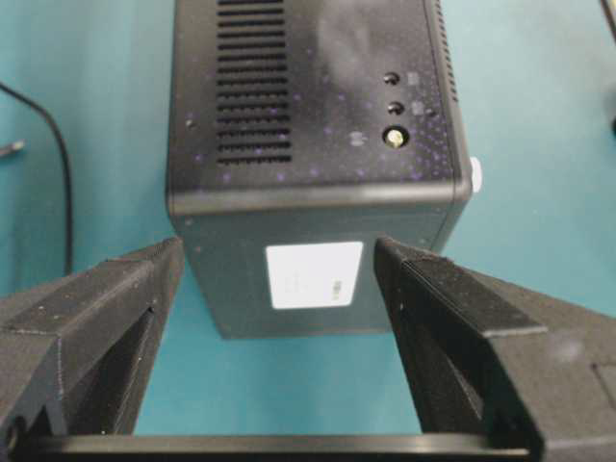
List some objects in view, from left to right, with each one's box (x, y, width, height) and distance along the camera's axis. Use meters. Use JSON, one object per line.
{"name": "black cable", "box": [0, 82, 73, 193], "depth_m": 0.501}
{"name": "black metal box", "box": [167, 0, 305, 338], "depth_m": 0.249}

